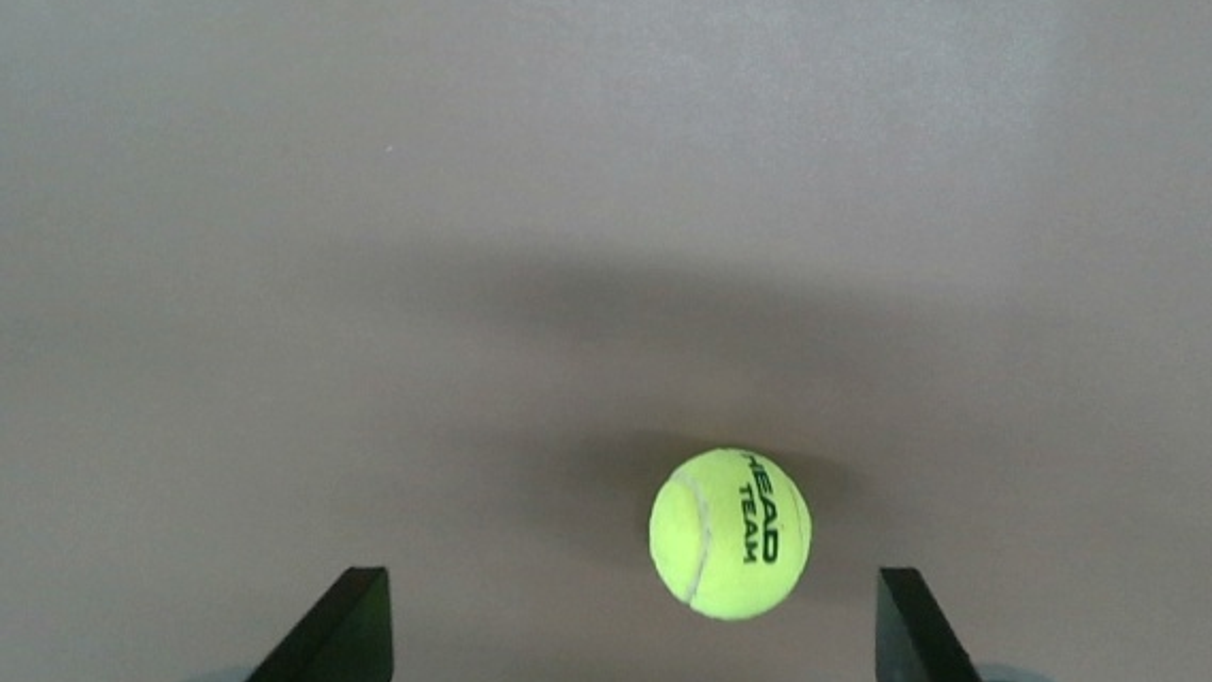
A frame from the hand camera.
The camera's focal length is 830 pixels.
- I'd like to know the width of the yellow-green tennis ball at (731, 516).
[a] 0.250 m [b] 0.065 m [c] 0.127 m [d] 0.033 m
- b
